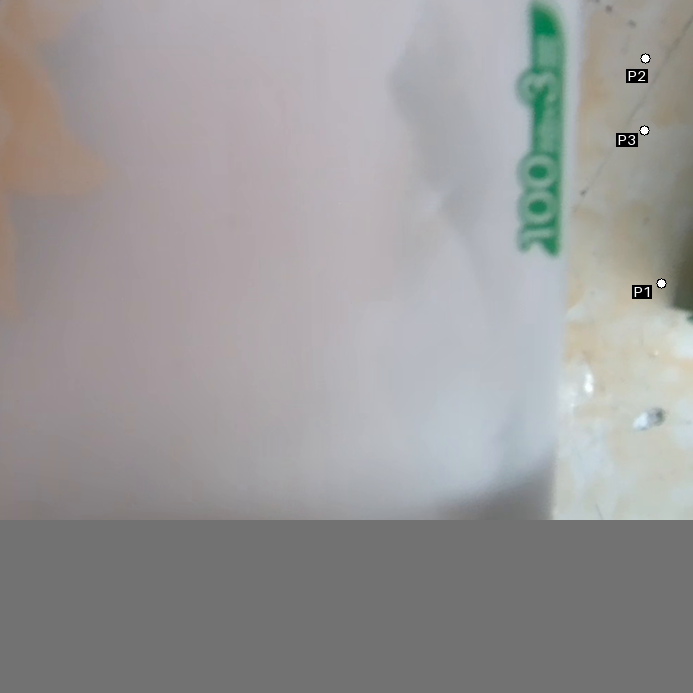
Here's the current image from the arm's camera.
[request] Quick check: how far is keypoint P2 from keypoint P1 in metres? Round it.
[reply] 0.05 meters
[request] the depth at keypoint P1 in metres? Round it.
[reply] 0.13 meters
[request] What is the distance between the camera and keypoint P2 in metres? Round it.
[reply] 0.12 meters
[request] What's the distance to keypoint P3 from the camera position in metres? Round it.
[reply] 0.12 meters
